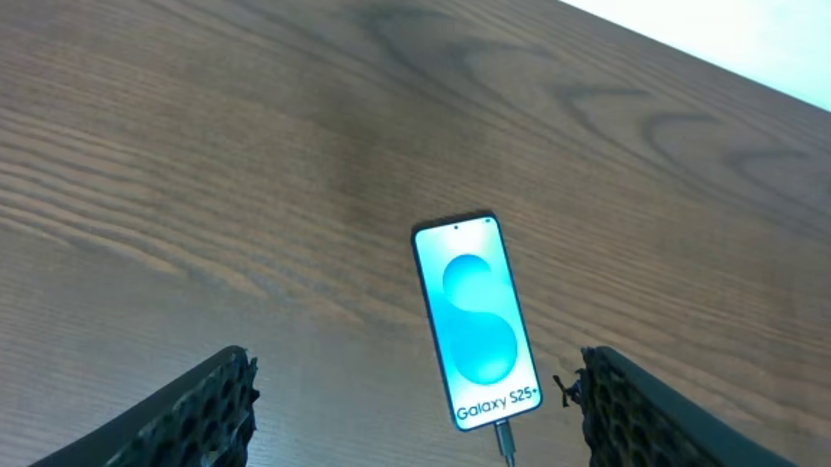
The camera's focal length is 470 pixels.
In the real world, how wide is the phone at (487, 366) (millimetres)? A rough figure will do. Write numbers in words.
seventy-four millimetres
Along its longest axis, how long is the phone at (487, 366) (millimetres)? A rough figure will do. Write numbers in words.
one hundred sixty millimetres
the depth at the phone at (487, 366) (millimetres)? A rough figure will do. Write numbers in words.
three hundred fifty-nine millimetres
